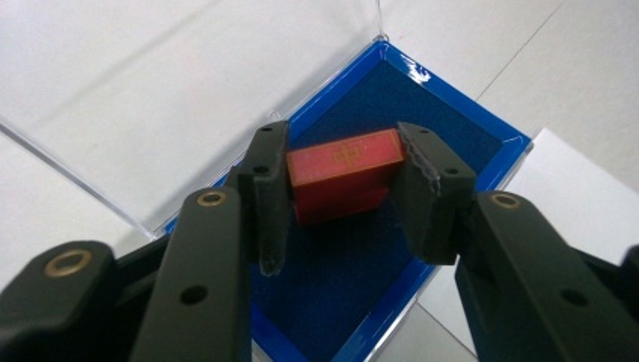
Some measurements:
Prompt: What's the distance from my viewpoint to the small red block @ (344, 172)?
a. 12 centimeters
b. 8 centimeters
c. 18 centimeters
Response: b

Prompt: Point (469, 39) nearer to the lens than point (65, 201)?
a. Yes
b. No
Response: b

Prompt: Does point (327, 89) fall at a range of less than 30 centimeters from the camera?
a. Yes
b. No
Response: a

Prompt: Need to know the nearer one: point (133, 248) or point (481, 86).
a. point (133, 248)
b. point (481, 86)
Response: a

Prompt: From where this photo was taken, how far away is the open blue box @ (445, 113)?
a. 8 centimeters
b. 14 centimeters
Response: b

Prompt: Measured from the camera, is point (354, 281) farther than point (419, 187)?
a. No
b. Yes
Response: b

